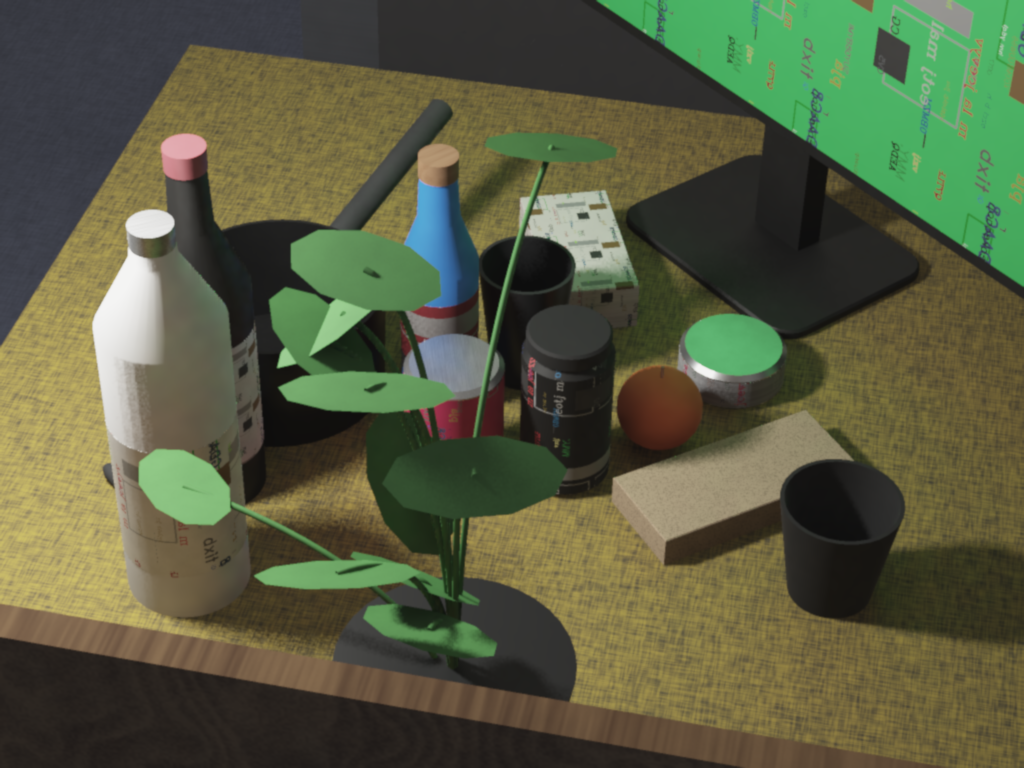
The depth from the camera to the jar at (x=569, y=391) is 1.6 metres.
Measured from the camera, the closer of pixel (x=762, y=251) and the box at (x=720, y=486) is the box at (x=720, y=486).
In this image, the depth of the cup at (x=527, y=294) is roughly 1.7 metres.
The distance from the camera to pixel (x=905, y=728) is 1.5 metres.
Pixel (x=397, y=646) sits 1.3 metres from the camera.
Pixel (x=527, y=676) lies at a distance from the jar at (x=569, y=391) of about 0.3 metres.
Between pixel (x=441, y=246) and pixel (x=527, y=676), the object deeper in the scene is pixel (x=441, y=246).
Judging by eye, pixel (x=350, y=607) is 1.6 metres from the camera.
